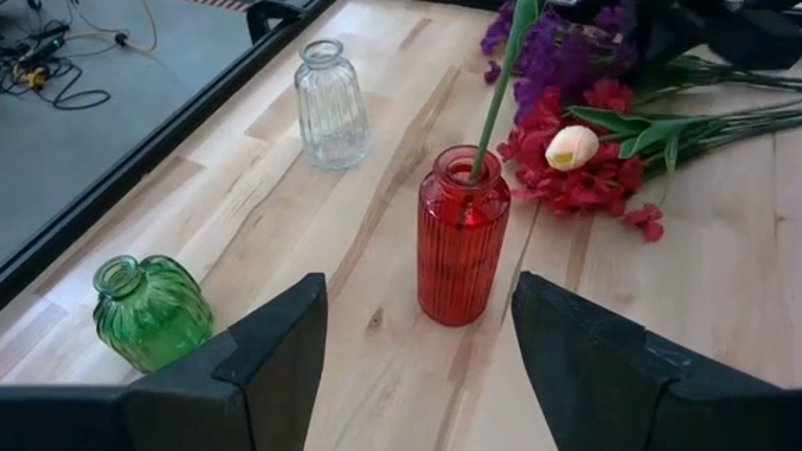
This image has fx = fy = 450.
Say how far the tool tip is from the cream tulip. In cm, please.
=> Roughly 27.4 centimeters.
Depth to the red vase, please. In cm, please.
=> Roughly 23.7 centimeters.
How far do I shift left or right to line up with the red vase, in cm?
=> Right by 3.4 centimeters.
